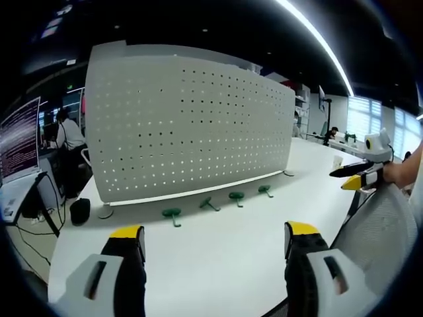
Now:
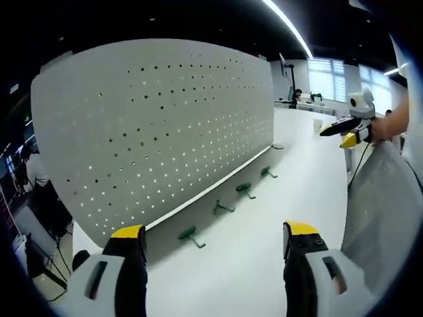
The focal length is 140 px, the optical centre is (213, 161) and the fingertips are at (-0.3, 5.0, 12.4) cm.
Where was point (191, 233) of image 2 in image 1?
[174, 214]
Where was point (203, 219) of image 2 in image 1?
[190, 208]
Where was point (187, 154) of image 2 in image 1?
[194, 153]
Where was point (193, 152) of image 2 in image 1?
[201, 153]
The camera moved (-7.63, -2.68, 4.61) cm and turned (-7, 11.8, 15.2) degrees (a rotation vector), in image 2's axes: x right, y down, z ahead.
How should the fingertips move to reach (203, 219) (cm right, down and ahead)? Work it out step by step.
In image 1: (190, 208)
Lens distortion: small
With the camera's turn undone = (190, 208) rotated by (7, -11.8, -15.2) degrees = (172, 200)
Parallax in x = 172 − 203 = -31 px
Pixels from centre = 172 − 213 = -41 px
Depth = (focal length × move right − pixels from centre × move ahead) ÷ parallax = (140 × (-7.63) − (-41) × 4.61) ÷ (-31) = (-1068.2 − (-189.01)) ÷ (-31) = -879.19 ÷ (-31) = 28.4 cm
Right of the camera ≈ -2.1 cm
Down from the camera ≈ 12.6 cm
Offset = (right, down, depth) − fingertips = (-2.1, 12.6, 28.4) − (-0.3, 5.0, 12.4) = (-1.8, 7.6, 16.0) cm
Would the fingertips close on that exact spot? no
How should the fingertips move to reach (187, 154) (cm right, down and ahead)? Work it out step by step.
In image 1: (194, 153)
Lens distortion: small
With the camera's turn undone = (194, 153) rotated by (7, -11.8, -15.2) degrees = (159, 145)
Parallax in x = 159 − 187 = -28 px
Pixels from centre = 159 − 213 = -54 px
Depth = (focal length × move right − pixels from centre × move ahead) ÷ parallax = (140 × (-7.63) − (-54) × 4.61) ÷ (-28) = (-1068.2 − (-248.94)) ÷ (-28) = -819.26 ÷ (-28) = 29.3 cm
Right of the camera = (x − centre x) × depth ÷ focal length = (187 − 213) × 29.3 ÷ 140 = -5.4 cm
Down from the camera = (y − centre y) × depth ÷ focal length = (154 − 161) × 29.3 ÷ 140 = -1.5 cm
Offset = (right, down, depth) − fingertips = (-5.4, -1.5, 29.3) − (-0.3, 5.0, 12.4) = (-5.1, -6.5, 16.9) cm
Would the fingertips close on that exact spot? no
